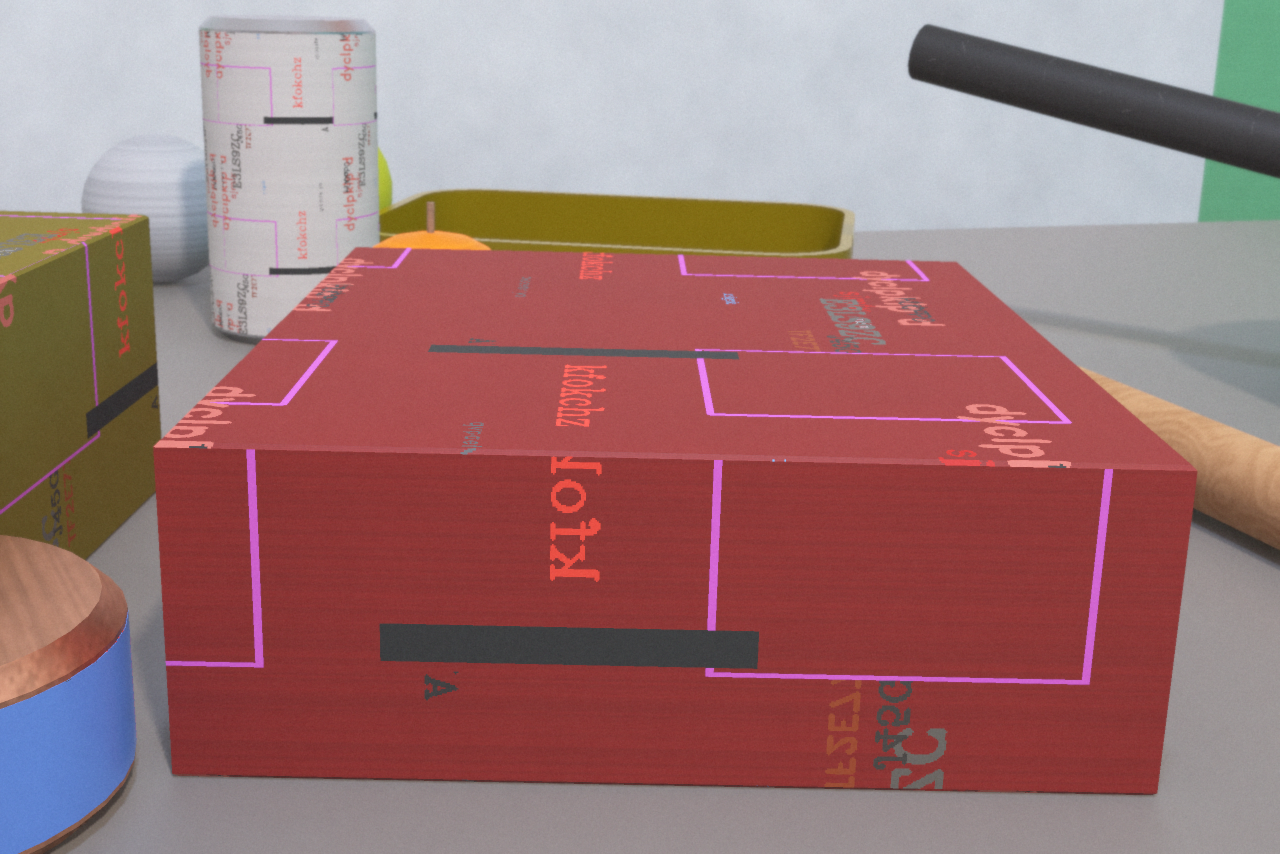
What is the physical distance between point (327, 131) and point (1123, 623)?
401 millimetres

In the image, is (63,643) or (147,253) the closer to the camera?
(63,643)

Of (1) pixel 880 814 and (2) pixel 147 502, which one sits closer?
(1) pixel 880 814

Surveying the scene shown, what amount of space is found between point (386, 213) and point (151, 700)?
1.529ft

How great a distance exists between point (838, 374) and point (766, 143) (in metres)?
0.73

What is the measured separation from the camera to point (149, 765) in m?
0.29

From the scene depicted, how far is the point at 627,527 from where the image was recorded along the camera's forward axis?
0.27 meters

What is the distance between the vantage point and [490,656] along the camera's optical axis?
0.28m

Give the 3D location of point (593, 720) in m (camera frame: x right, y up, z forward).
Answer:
(-0.008, -0.052, 0.284)

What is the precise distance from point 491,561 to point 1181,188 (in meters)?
0.98

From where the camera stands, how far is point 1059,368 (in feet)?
1.11

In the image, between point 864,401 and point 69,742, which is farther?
point 864,401

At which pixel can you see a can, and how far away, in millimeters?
(285,159), 592 millimeters

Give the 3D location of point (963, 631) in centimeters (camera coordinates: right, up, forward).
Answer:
(5.7, -3.6, 28.0)

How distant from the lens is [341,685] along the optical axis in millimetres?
282

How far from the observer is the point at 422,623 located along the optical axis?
279 mm

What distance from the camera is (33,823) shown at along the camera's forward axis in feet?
0.83

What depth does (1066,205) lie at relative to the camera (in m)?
1.12
